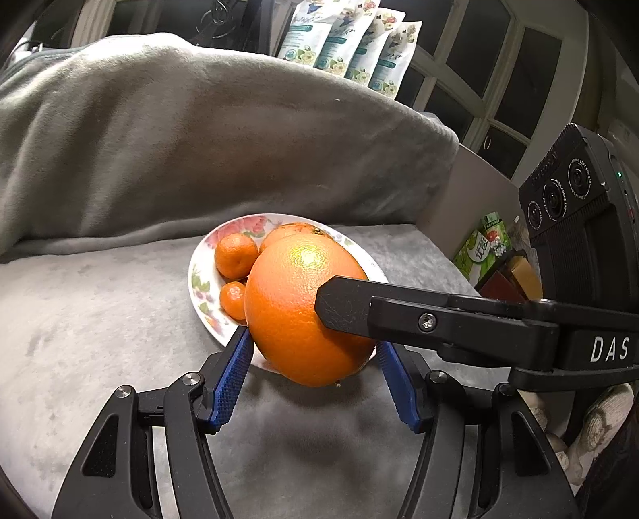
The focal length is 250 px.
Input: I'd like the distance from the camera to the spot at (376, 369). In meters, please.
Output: approx. 0.187 m
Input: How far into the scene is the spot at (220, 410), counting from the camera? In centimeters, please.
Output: approx. 6.6 cm
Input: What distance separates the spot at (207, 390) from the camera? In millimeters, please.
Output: approx. 69 mm
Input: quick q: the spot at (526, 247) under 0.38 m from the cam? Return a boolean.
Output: false
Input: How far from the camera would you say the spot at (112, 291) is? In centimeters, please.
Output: approx. 15.7 cm
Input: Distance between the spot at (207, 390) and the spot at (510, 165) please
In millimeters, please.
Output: approx. 2037 mm
